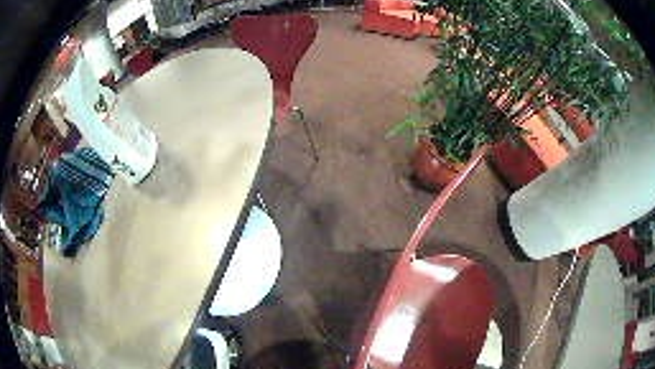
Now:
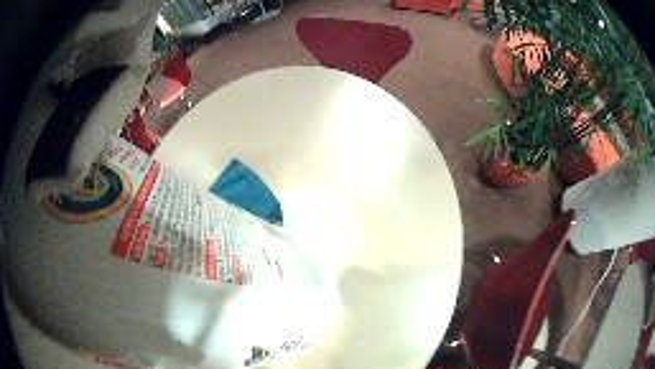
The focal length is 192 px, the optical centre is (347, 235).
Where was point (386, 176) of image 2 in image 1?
[208, 114]
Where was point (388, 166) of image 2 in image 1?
[215, 106]
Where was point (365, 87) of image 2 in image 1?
[241, 55]
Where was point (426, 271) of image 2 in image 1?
[202, 196]
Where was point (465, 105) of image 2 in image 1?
[404, 114]
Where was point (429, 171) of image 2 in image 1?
[250, 103]
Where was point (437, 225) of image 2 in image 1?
[232, 148]
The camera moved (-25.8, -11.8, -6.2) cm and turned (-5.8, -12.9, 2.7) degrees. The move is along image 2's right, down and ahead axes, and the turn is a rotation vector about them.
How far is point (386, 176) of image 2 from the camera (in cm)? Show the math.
Same point in image 1: (208, 114)
Lens distortion: too large to triangulate
Depth by eye ≈ 33.3 cm
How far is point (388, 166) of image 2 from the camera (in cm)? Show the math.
Same point in image 1: (215, 106)
Lens distortion: too large to triangulate
Depth by eye ≈ 33.6 cm
